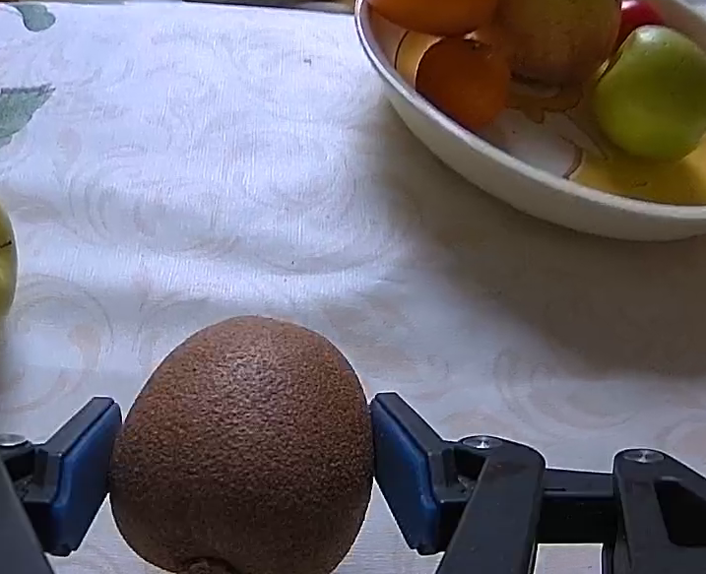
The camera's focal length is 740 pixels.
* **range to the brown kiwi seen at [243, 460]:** 120 mm
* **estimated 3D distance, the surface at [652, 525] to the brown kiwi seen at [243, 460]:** 67 mm
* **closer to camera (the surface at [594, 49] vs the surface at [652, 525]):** the surface at [652, 525]
